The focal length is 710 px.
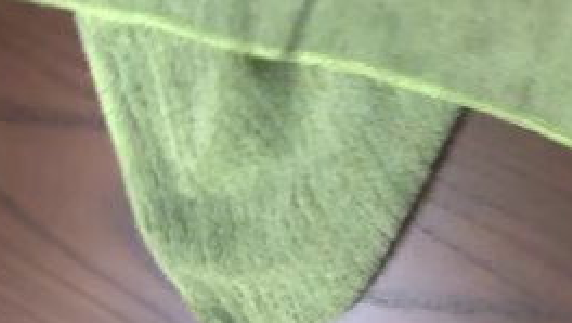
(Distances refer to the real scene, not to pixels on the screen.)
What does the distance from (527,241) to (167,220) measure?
0.15 metres

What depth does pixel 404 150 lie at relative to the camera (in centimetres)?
25.5

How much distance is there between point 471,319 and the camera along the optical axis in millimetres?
268

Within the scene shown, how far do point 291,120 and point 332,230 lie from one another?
46 millimetres

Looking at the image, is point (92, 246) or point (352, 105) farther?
point (92, 246)

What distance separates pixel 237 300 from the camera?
0.30m

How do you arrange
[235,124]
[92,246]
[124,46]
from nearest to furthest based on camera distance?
[235,124] → [124,46] → [92,246]

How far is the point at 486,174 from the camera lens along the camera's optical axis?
25.7 cm

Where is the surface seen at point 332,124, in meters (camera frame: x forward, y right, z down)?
(0.270, 0.018, -0.014)

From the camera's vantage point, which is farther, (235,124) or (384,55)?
(235,124)

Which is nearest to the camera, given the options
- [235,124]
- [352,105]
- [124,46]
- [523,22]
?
[523,22]

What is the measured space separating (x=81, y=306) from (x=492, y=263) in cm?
20.0

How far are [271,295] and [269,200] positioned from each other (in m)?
0.04

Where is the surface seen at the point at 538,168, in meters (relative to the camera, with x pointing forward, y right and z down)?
(0.248, 0.092, 0.002)

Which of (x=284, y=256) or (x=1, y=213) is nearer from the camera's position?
(x=284, y=256)

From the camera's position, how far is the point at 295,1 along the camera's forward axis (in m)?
0.26

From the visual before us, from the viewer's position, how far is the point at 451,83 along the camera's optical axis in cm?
24.4

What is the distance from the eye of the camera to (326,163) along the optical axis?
10.71 inches

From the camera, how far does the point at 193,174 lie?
0.30 m

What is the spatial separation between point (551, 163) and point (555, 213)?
0.02m

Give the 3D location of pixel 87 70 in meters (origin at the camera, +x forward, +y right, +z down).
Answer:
(0.328, -0.083, -0.038)

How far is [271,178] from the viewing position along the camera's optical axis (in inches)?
11.28
